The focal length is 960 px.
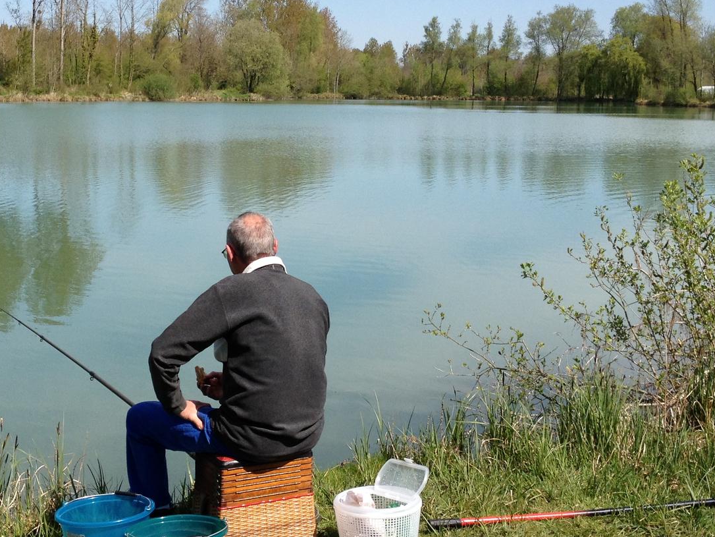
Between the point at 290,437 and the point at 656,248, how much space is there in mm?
3120

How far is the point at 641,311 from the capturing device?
563 cm

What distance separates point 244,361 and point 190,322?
248mm

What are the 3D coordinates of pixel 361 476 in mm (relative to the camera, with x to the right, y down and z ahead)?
(14, 960, 4491)

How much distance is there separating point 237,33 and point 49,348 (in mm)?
60250

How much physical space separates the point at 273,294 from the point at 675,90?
6683cm

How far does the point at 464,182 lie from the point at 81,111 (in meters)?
25.3

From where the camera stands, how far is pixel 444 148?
25.4m

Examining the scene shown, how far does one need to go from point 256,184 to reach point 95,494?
12779 millimetres

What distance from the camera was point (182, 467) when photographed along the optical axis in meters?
5.02

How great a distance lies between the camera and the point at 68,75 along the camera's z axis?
49853 mm

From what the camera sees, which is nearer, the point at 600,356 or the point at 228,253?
the point at 228,253

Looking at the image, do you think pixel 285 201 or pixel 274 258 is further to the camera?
pixel 285 201

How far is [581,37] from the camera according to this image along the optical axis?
77.0 metres

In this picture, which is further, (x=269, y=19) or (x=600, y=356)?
(x=269, y=19)

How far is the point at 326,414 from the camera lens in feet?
19.3

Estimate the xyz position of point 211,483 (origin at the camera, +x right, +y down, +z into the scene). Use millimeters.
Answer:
(-523, 761, 3405)

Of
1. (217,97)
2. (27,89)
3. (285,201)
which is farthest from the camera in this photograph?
(217,97)

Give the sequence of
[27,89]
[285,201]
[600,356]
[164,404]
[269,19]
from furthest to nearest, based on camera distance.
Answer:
[269,19] → [27,89] → [285,201] → [600,356] → [164,404]

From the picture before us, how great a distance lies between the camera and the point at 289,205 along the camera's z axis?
14.1 meters

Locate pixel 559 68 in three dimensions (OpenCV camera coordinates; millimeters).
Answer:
(16228, -16223, 78132)

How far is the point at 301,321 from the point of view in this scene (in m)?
3.34

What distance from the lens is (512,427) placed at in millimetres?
4685
